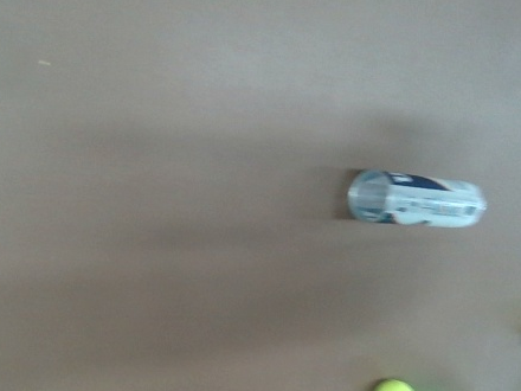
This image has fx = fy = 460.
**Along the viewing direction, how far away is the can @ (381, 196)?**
approximately 63.8 cm

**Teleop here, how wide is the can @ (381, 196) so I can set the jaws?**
approximately 6.8 cm

